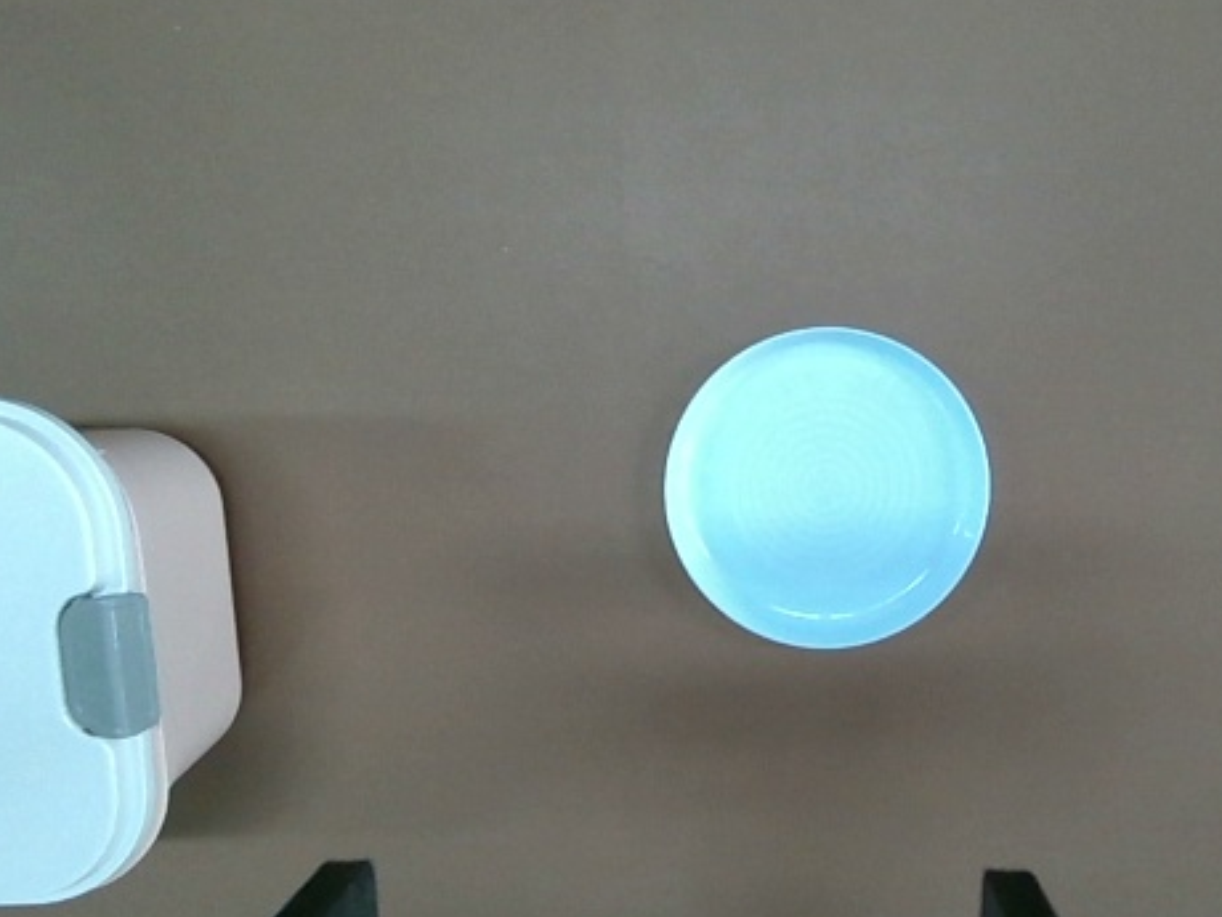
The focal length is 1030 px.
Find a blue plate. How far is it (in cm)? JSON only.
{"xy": [824, 482], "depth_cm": 59.8}
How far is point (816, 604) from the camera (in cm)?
61.1
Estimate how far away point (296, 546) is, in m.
0.608
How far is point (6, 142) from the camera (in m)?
0.569
